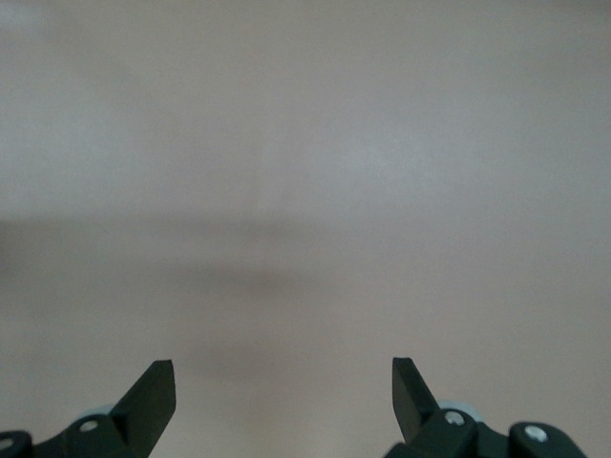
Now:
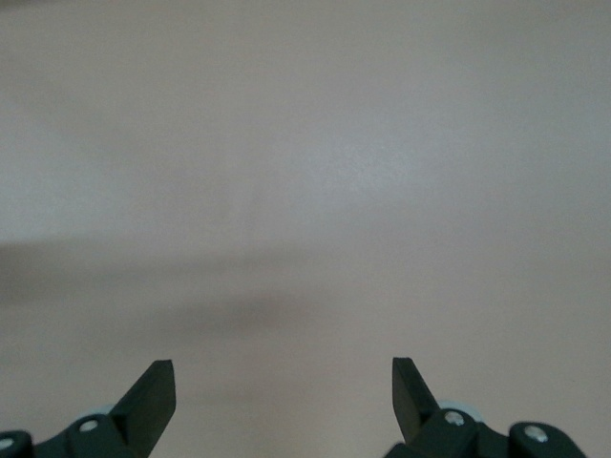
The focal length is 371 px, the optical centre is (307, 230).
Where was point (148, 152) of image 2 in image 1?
[190, 135]
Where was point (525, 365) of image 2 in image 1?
[514, 396]
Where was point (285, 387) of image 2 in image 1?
[284, 376]
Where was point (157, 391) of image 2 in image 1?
on the gripper
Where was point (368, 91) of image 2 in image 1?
[410, 109]
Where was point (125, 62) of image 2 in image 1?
[181, 46]
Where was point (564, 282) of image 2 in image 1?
[568, 325]
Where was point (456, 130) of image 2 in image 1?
[490, 161]
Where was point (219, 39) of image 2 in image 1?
[274, 37]
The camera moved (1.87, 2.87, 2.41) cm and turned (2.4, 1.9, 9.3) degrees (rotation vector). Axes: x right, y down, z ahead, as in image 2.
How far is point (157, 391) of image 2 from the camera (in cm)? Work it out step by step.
Same point in image 1: it moves with the camera, so can't triangulate
Depth by eye ≈ 13.2 cm
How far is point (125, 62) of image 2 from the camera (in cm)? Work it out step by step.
Same point in image 1: (181, 46)
Lens distortion: small
With the camera's turn undone = (181, 46) rotated by (-2.4, -1.9, -9.3) degrees = (143, 86)
Disparity in y = 86 - 62 = 24 px
Pixels from centre = 86 - 230 = -144 px
Depth = (focal length × move down - pixels from centre × move ahead) / disparity = (371 × 2.87 - (-144) × 2.41) / 24 = (1064.77 - (-347.04)) / 24 = 1411.81 / 24 = 58.8 cm
